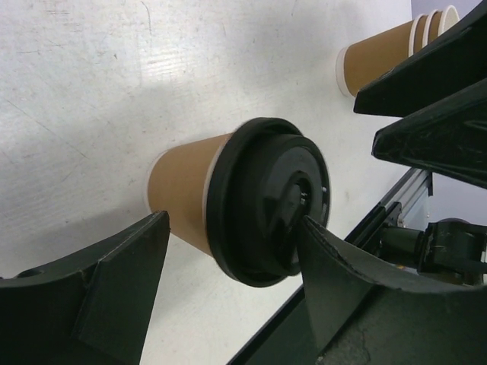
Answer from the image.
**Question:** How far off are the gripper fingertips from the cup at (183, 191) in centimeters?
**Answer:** 3.1 centimetres

